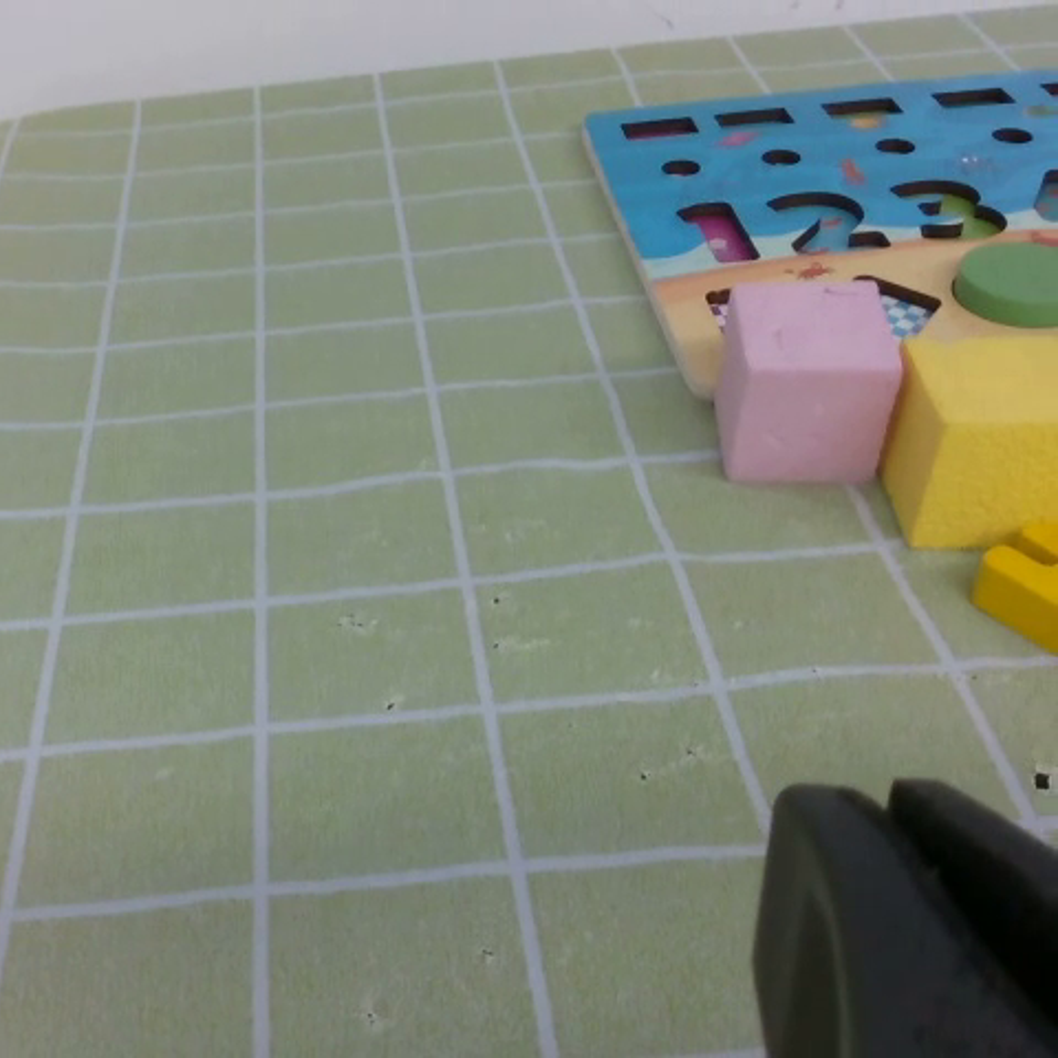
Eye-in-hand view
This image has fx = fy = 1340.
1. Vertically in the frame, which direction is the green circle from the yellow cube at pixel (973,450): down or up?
up
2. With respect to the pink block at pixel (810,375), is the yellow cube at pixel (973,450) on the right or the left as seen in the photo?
right
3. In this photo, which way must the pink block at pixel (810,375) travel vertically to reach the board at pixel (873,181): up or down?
up
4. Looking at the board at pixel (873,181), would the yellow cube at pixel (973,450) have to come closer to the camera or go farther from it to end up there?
farther
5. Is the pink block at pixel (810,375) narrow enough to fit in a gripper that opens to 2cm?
no
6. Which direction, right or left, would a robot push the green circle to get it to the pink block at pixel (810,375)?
left
